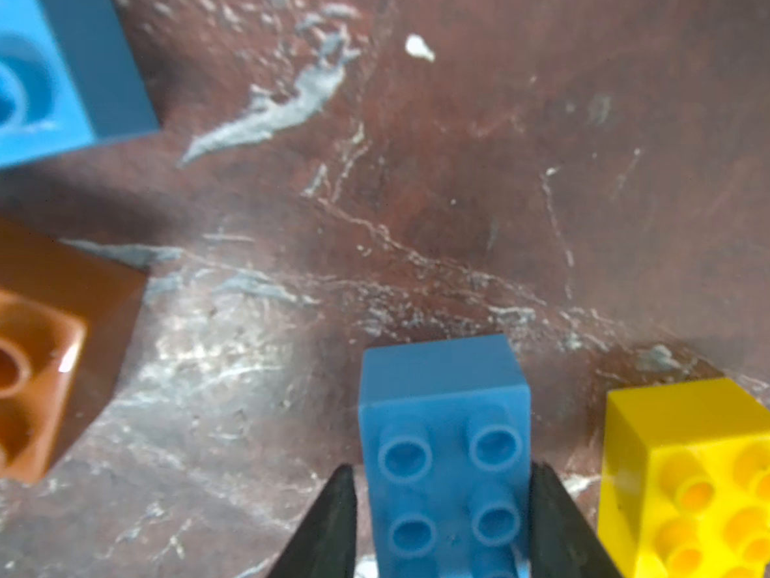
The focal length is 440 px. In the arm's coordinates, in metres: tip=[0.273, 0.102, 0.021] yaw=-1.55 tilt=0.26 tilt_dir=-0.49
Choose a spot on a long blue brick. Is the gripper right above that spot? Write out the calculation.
Long blue brick: at (446, 388)
Spot straight below the gripper: (444, 487)
Gap right in the picture ≈ 0.000 m
Gap up in the picture ≈ 0.026 m
Picture right, in the arm's axes = (cos(yaw), sin(yaw)) = (cos(-1.55), sin(-1.55)) = (0.021, -1.000)
Picture up, in the arm's axes = (-sin(yaw), cos(yaw)) = (1.000, 0.021)
Move = gap right × picture right + gap up × picture up = 0.000 × (0.021, -1.000) + 0.026 × (1.000, 0.021) = (0.026, 0.001) m
Goal = tip + move = (0.273, 0.102) + (0.026, 0.001) = (0.299, 0.103) m
Length of the move = √(0.026² + 0.001²) = 0.026 m
Lined up (within 0.02 m)? 0.026 ≥ 0.02, so no
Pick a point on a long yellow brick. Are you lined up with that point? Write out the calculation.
Long yellow brick: at (700, 462)
Spot straight below the gripper: (444, 487)
Gap right in the picture ≈ 0.053 m
Gap up in the picture ≈ 0.008 m
Picture right, in the arm's axes = (cos(yaw), sin(yaw)) = (cos(-1.55), sin(-1.55)) = (0.021, -1.000)
Picture up, in the arm's axes = (-sin(yaw), cos(yaw)) = (1.000, 0.021)
Move = gap right × picture right + gap up × picture up = 0.053 × (0.021, -1.000) + 0.008 × (1.000, 0.021) = (0.009, -0.053) m
Goal = tip + move = (0.273, 0.102) + (0.009, -0.053) = (0.282, 0.049) m
Length of the move = √(0.009² + (-0.053)²) = 0.054 m
Lined up (within 0.02 m)? 0.054 ≥ 0.02, so no
